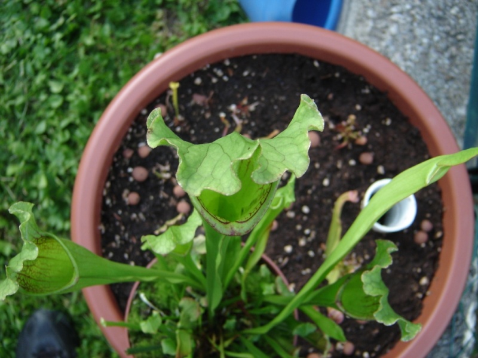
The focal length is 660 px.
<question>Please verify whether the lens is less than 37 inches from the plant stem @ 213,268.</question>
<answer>yep</answer>
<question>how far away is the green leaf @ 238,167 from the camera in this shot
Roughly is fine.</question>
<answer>about 14 inches</answer>
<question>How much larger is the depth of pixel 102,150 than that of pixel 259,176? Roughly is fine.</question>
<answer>about 13 inches</answer>
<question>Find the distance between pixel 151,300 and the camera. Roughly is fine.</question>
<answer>about 25 inches</answer>
